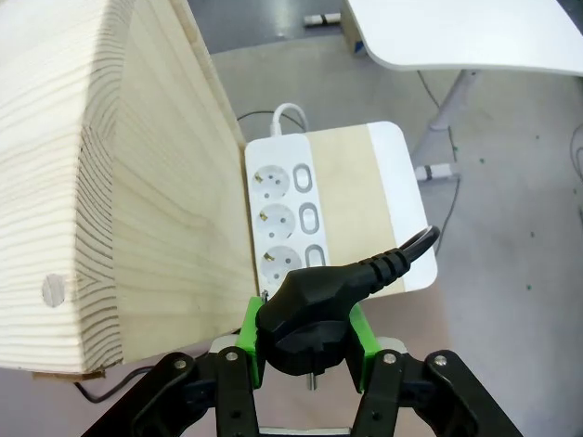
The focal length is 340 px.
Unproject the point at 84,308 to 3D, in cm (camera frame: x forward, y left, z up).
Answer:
(6.5, 4.7, -2.0)

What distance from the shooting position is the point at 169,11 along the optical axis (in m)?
0.15

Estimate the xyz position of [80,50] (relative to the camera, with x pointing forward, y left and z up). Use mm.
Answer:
(79, 64, 52)

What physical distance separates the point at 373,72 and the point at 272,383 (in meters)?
1.52

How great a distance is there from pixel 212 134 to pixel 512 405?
1.60 m

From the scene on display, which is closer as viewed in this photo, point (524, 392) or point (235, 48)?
point (524, 392)

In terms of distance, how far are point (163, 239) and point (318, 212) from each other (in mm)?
213

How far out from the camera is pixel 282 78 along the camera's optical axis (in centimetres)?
152.9

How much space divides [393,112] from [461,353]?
1.09 metres

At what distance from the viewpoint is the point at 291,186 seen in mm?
328

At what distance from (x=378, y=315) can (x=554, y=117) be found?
1.84m

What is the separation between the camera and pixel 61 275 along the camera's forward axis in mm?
63

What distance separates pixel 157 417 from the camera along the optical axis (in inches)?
3.13

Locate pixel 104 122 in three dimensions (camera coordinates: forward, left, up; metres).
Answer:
(0.085, 0.055, 0.028)

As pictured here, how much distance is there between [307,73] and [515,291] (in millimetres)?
1387

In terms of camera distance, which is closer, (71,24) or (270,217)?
(71,24)

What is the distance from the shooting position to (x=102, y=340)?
68 millimetres

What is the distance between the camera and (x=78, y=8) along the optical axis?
85 millimetres

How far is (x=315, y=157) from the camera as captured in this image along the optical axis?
1.233 ft

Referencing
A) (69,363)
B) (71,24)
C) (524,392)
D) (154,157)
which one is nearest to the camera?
(69,363)

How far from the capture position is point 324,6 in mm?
1532

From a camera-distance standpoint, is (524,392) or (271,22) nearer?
(524,392)

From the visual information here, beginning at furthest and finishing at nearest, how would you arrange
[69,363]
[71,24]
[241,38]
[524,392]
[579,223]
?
[241,38], [579,223], [524,392], [71,24], [69,363]
